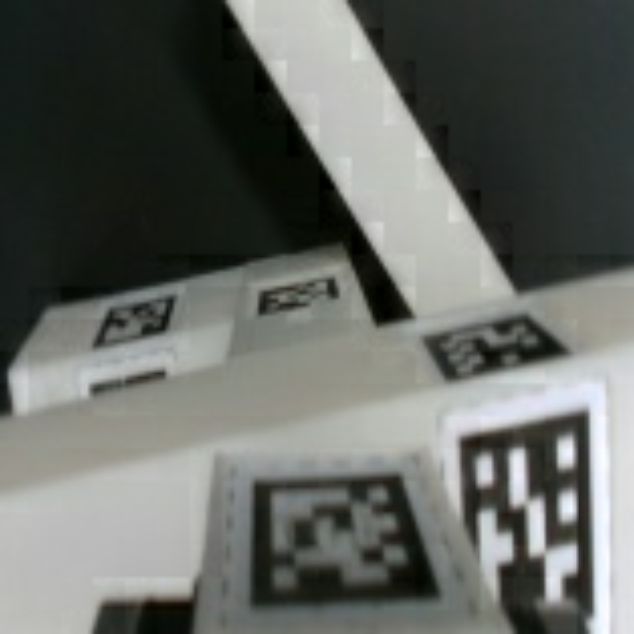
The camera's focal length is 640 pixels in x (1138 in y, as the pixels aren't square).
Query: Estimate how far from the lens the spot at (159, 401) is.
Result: Looks like 110 mm.
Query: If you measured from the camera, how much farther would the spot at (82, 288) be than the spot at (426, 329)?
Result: 74 mm more distance.
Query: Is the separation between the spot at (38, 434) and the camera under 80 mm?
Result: No.
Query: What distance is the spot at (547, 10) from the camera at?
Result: Roughly 190 mm from the viewpoint.
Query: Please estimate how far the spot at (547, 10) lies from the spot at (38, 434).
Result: It's about 155 mm.
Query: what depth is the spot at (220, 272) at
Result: Depth: 191 mm.
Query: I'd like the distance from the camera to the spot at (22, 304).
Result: That's 193 mm.
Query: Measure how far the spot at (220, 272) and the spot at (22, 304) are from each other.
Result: Just about 61 mm.
